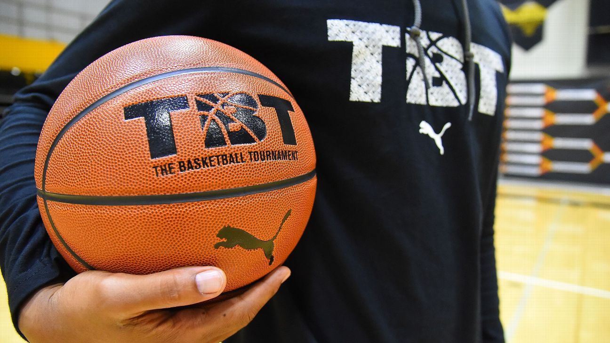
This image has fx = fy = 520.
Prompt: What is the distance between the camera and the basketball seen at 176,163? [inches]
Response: Roughly 16.9 inches.

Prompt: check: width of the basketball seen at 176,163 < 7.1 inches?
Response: No.

